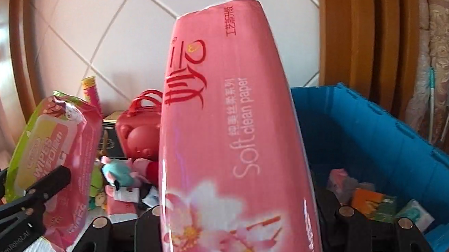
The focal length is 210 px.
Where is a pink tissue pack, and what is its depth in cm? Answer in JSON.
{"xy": [231, 156], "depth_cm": 6.8}
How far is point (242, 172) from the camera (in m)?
0.066
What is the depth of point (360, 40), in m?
0.676
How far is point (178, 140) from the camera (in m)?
0.072
